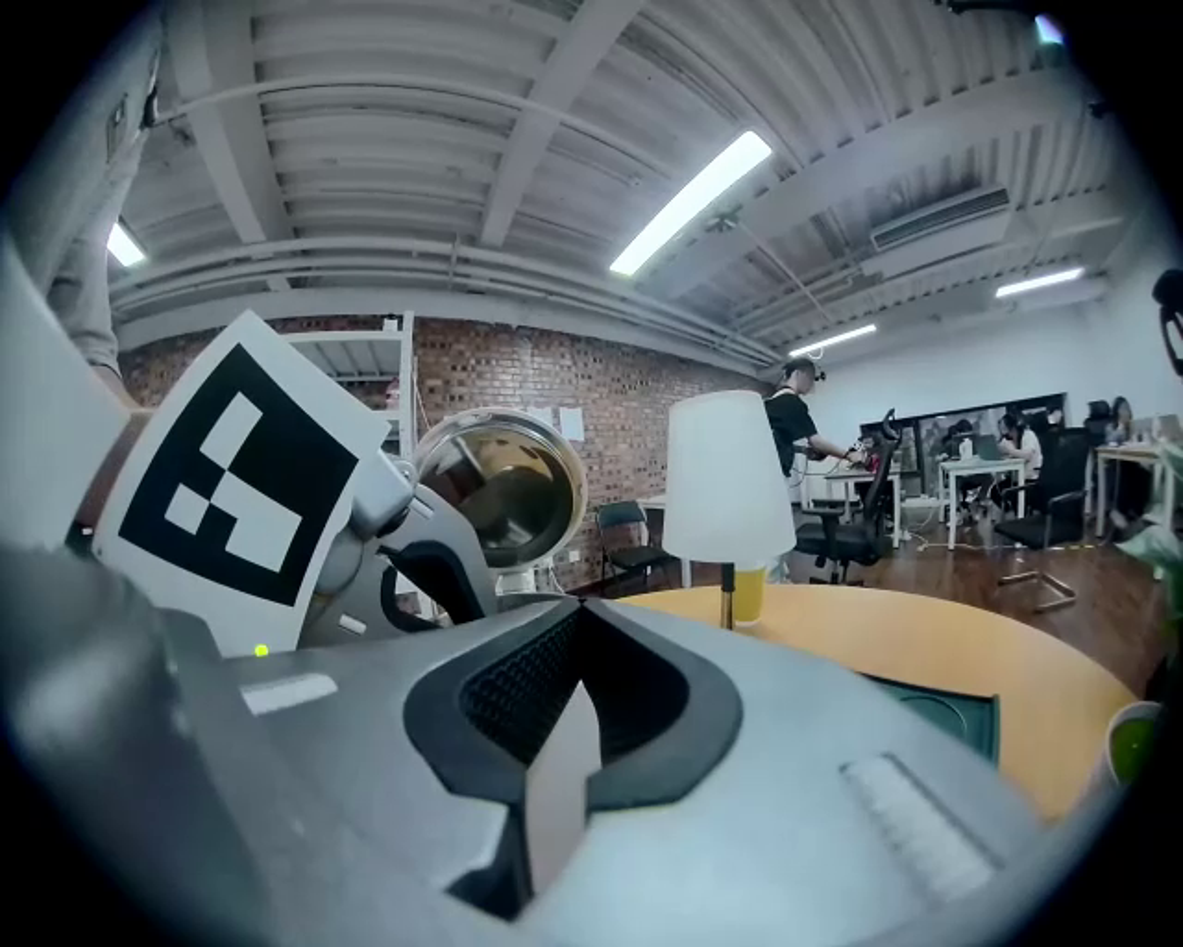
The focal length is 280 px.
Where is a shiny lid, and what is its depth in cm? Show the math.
Position in the image: (501, 485)
Endpoints: (454, 415), (563, 545)
Apparent size = √((563 − 454)² + (545 − 415)²) = 170 px
Physical size ≈ 12.2 cm
Distance = focal length × physical size ÷ apparent size = 280 × 12.2 ÷ 170 = 20.1 cm
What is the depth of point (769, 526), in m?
0.24
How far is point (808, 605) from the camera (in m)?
0.45
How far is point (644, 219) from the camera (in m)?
1.78
